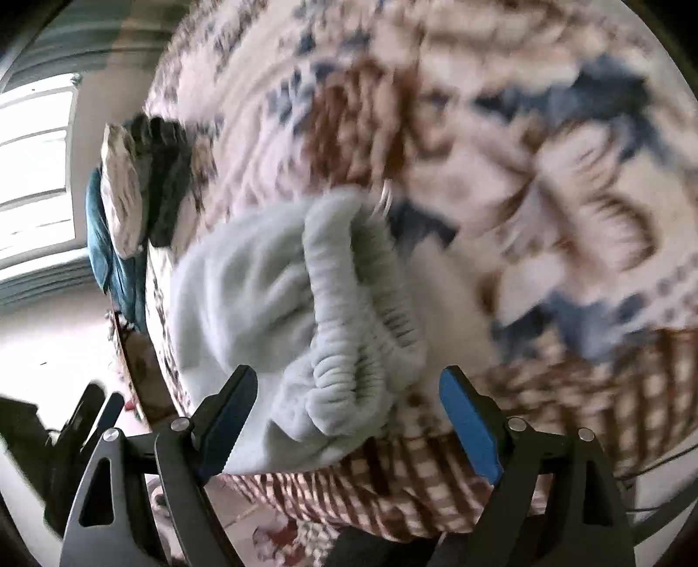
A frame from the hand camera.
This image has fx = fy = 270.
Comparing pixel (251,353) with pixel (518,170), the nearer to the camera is pixel (518,170).
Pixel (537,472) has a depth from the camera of 0.043 metres.
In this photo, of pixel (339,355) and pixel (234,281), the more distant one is pixel (234,281).
